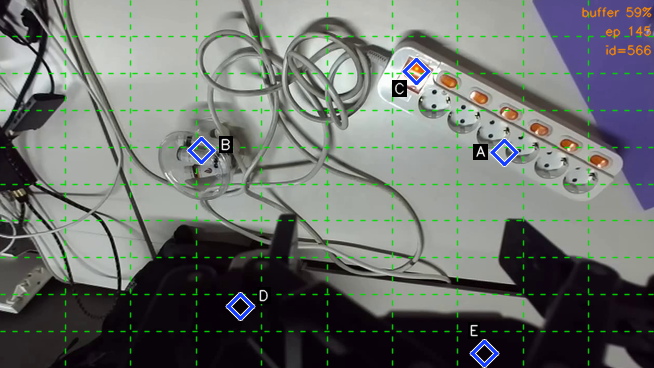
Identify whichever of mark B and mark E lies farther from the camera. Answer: Mark B.
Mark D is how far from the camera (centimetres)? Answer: 11.3 centimeters.
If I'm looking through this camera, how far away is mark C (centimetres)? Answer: 46.5 centimeters.
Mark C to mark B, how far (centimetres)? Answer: 33.8 centimeters.
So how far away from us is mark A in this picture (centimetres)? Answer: 49.2 centimeters.
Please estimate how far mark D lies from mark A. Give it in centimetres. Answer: 46.3 centimeters.
